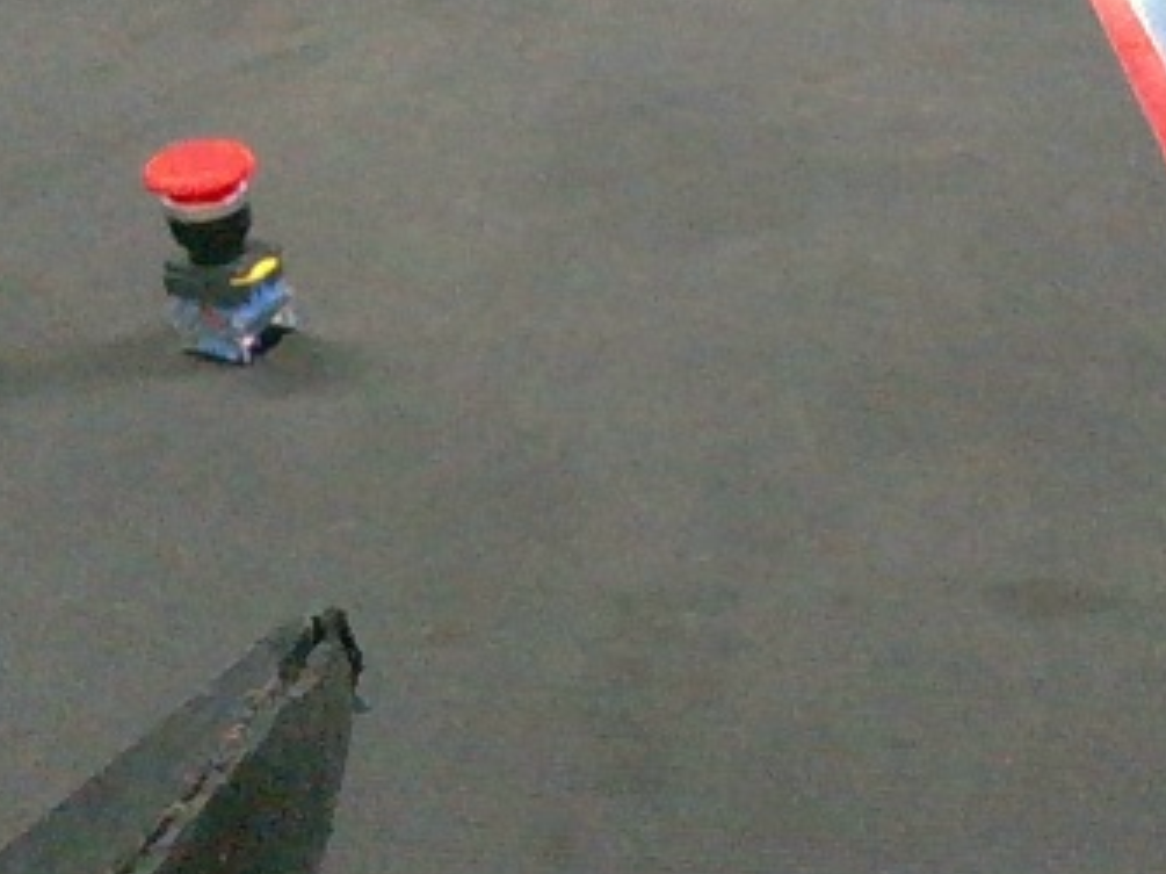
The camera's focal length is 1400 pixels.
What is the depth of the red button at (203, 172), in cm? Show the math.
Physical size ≈ 3.8 cm
Opposite edges: (144, 172), (252, 172)
Size in the image = 252 - 144 = 108 px
Depth = focal length × physical size / size in the image = 1400 × 3.8 / 108 = 49.3 cm
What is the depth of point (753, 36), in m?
0.873
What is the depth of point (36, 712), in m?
0.383
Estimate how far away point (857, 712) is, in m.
0.387
